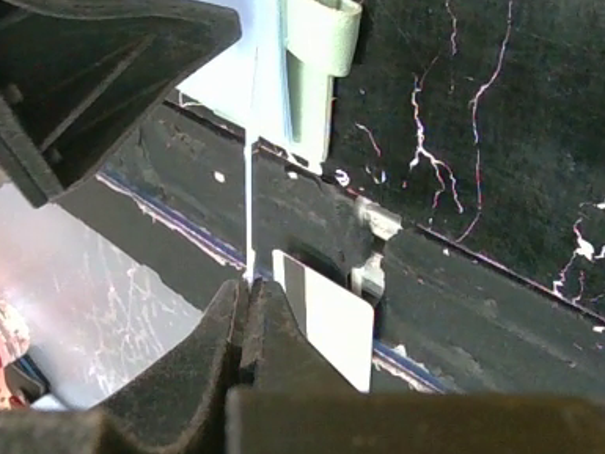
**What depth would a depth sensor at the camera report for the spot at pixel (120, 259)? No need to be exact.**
about 43 cm

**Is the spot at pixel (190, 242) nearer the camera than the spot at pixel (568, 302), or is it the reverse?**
the spot at pixel (568, 302)

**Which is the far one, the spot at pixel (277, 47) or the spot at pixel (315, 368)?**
the spot at pixel (277, 47)

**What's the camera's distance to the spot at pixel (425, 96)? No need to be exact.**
about 21 cm

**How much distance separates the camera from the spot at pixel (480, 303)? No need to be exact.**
about 23 cm

